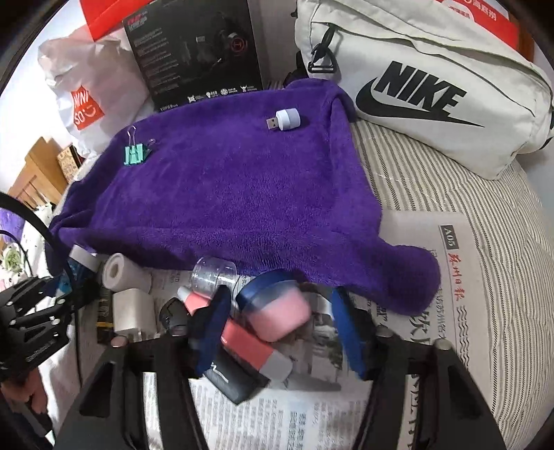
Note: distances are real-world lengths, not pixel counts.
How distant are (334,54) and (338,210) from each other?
180 millimetres

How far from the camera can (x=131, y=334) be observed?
0.107 m

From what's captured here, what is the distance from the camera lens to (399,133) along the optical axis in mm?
210

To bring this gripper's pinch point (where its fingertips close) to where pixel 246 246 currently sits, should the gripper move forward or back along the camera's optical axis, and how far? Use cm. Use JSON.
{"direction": "back", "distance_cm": 1.8}

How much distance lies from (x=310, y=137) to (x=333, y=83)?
0.251 feet

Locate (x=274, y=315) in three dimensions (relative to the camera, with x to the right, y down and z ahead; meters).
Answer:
(-0.004, 0.040, 0.102)

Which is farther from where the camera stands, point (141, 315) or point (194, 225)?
point (194, 225)

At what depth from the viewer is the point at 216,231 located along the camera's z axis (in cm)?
11.4

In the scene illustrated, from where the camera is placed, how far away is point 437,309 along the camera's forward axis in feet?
0.349

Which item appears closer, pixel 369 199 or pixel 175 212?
pixel 369 199

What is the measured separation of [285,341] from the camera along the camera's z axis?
0.378ft

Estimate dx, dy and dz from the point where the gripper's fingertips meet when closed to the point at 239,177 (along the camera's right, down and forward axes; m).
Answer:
(-0.040, -0.087, 0.053)

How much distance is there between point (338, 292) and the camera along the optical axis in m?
0.101

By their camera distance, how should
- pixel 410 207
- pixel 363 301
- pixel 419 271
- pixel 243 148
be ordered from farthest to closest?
pixel 243 148 > pixel 410 207 > pixel 363 301 > pixel 419 271

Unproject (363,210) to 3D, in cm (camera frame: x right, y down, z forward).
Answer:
(4.4, -1.3, 11.0)

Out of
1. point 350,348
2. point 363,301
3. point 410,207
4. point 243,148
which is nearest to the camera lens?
point 350,348

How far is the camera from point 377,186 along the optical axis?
0.552 ft

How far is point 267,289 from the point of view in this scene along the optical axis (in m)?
0.106

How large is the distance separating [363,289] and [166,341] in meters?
0.106

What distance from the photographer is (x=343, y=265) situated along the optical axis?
109mm

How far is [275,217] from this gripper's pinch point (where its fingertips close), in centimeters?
5.6

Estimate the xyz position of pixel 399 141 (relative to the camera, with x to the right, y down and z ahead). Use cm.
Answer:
(13.5, -10.7, 20.1)

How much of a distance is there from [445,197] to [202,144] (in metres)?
0.266

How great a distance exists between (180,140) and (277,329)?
256 millimetres

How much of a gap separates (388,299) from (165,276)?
6.15 inches

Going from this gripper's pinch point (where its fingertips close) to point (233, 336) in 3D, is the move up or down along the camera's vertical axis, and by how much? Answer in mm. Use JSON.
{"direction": "down", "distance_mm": 20}
